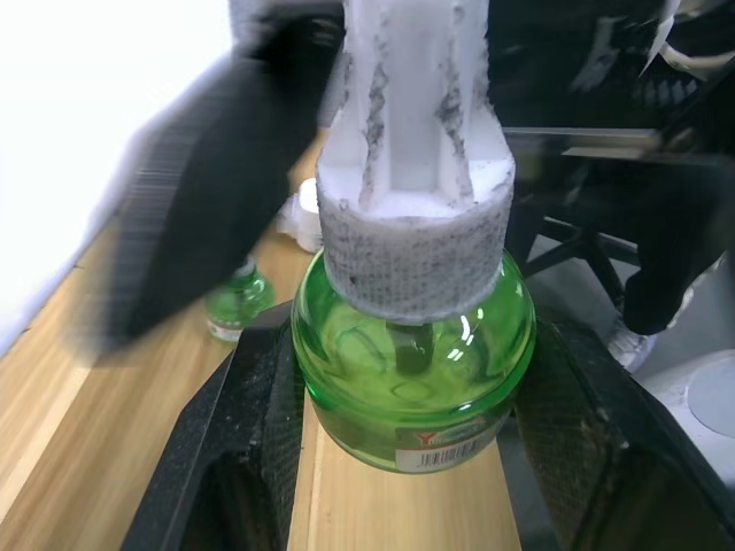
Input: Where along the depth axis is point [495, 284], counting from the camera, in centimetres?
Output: Its depth is about 6.8 cm.
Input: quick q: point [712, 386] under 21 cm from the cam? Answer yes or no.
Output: No
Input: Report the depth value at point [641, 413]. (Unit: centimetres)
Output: That's 6.0 cm.
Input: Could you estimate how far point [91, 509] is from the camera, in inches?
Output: About 9.1 in from the camera.
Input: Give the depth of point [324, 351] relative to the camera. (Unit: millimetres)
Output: Roughly 70 mm.
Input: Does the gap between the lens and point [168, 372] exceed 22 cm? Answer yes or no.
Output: Yes
